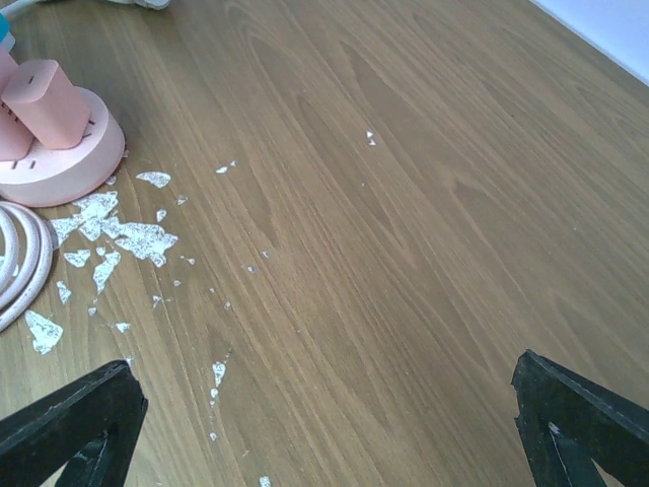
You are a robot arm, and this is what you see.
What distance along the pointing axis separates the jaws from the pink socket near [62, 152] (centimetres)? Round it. 21 cm
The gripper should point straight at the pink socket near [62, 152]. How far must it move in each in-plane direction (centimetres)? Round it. Left by 19 cm, up by 1 cm
